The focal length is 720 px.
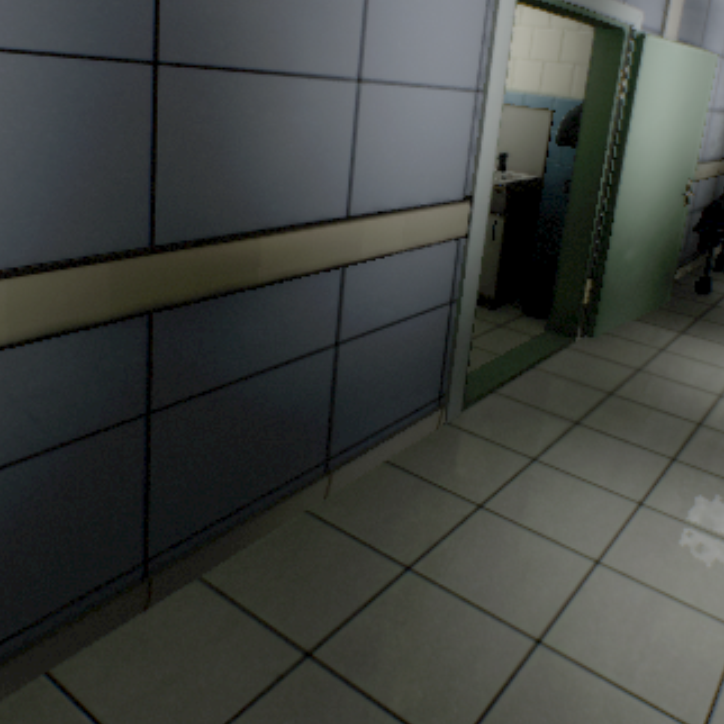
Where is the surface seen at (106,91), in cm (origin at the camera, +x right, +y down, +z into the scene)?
(-61, -66, 172)

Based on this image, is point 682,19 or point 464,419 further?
point 682,19

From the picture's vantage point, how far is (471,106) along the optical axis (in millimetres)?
2972

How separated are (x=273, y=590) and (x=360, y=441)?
773 millimetres

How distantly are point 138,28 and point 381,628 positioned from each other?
1864 millimetres

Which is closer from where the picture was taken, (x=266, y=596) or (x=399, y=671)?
(x=399, y=671)

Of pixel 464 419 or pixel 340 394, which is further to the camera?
pixel 464 419

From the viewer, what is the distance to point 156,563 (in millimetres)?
2409

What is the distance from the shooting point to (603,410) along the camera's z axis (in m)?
3.91

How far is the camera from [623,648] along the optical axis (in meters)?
2.36

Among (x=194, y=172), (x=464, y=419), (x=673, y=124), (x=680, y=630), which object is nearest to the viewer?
(x=194, y=172)

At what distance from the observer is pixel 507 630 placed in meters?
2.41

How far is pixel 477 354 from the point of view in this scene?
451 centimetres

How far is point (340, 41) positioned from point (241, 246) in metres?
0.76

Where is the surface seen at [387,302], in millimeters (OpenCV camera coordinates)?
(114, -260, 2946)

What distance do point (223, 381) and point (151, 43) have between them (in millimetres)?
1047

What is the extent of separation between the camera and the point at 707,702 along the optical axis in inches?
86.3

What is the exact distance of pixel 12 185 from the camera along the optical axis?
164 centimetres

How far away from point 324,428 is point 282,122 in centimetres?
122

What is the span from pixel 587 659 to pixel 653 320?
3695mm

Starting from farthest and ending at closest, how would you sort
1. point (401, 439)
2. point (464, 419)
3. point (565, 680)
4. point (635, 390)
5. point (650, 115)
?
1. point (650, 115)
2. point (635, 390)
3. point (464, 419)
4. point (401, 439)
5. point (565, 680)

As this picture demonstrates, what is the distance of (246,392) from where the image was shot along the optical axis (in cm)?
247

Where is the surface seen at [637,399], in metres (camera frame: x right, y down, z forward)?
(1.58, 0.19, 4.07)
